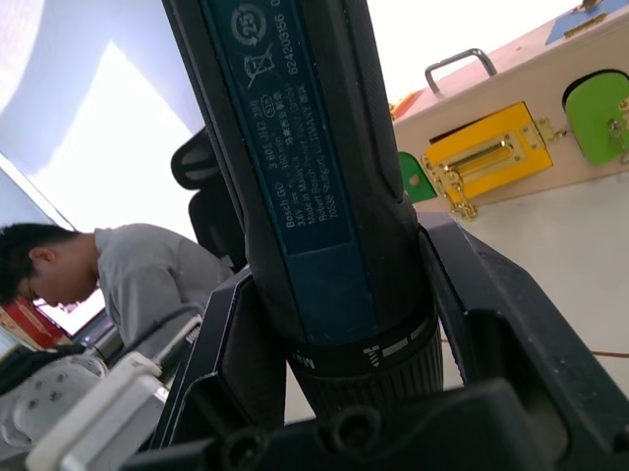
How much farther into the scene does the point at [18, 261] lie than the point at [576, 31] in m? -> Approximately 0.593 meters
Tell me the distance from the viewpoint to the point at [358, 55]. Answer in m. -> Approximately 0.060 meters
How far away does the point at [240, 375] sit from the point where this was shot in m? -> Approximately 0.064 meters
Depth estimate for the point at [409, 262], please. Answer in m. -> Approximately 0.072 meters
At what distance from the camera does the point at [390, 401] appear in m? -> Approximately 0.080 meters
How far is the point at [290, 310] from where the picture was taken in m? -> Approximately 0.073 meters
